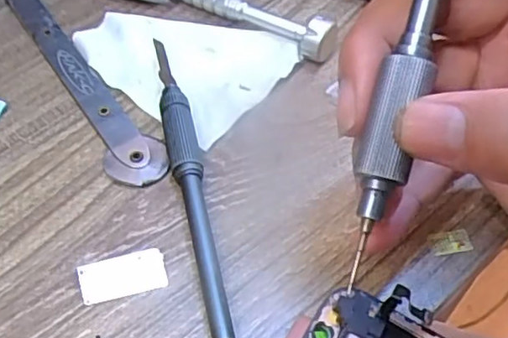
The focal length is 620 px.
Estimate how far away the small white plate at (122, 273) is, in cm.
23.0
